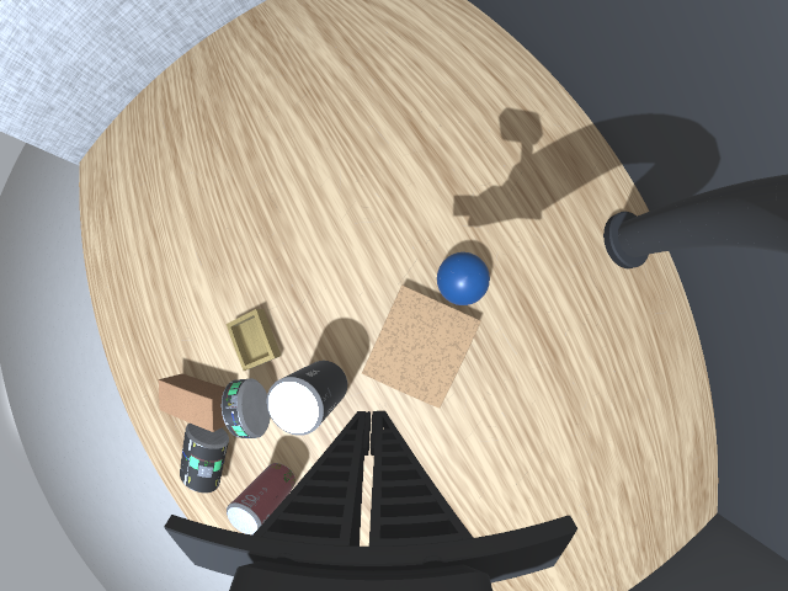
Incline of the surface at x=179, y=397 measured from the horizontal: 0°
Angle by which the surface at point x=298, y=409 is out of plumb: 90°
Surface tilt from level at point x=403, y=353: 0°
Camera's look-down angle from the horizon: 85°
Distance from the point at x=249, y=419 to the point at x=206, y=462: 13.1 centimetres
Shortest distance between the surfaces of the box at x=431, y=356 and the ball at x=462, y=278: 0.6 centimetres
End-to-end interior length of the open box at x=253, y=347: 6.1 centimetres
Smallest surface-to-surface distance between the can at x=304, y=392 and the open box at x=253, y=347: 4.3 centimetres
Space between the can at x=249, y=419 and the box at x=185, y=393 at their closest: 2.7 centimetres
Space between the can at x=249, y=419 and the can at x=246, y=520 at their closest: 6.3 centimetres
